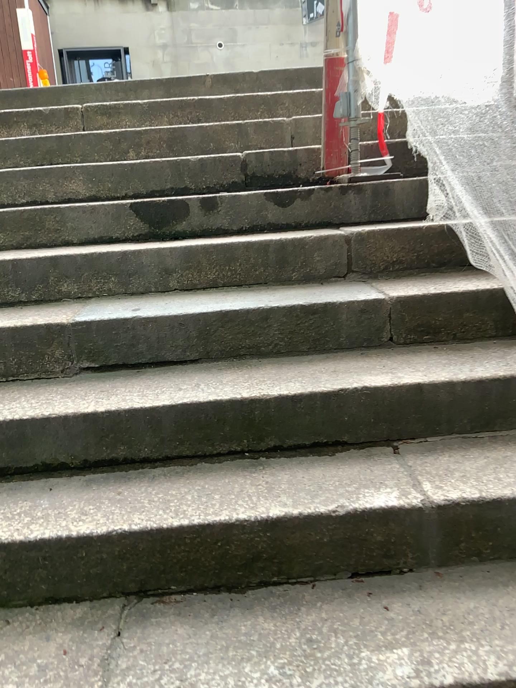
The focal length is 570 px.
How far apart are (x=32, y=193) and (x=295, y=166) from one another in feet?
4.01

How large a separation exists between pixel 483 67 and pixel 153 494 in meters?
1.46

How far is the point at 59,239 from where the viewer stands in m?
2.35

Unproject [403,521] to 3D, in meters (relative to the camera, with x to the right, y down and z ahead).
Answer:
(0.33, 0.42, 1.30)

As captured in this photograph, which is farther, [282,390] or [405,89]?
[405,89]

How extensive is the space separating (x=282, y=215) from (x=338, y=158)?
1.33ft

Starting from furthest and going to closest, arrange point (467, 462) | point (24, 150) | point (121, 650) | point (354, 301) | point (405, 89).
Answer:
point (24, 150) > point (405, 89) > point (354, 301) > point (467, 462) > point (121, 650)

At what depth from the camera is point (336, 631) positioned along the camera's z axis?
1141 millimetres

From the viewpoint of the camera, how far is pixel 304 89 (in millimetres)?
3270

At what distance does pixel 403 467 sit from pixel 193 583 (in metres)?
0.58

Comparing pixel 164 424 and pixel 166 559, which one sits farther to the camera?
pixel 164 424

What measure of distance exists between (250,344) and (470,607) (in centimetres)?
98

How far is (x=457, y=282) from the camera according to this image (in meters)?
1.98

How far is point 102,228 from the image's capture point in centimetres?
238

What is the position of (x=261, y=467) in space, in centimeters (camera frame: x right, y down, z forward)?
(1, 35, 150)

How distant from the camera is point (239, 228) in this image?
2406mm

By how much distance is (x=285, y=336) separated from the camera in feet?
6.06

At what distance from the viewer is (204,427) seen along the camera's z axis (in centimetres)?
157

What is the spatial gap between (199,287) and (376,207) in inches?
34.9

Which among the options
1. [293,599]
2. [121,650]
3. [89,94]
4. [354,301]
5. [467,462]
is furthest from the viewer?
[89,94]

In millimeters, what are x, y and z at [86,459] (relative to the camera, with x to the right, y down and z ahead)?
(-473, 341, 1576)

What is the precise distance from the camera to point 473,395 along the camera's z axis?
1584 millimetres

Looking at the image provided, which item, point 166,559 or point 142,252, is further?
point 142,252
